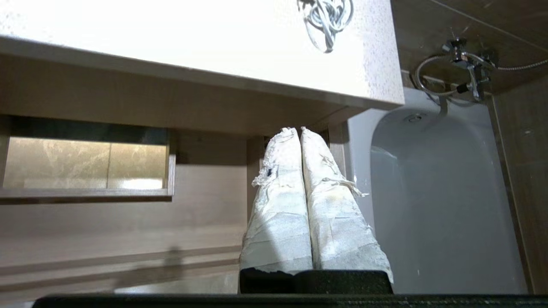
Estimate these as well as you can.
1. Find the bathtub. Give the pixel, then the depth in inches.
(437, 192), 45.2 inches
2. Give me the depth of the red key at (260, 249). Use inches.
I can't find the red key in this picture.
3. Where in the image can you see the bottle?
I can't see the bottle here.
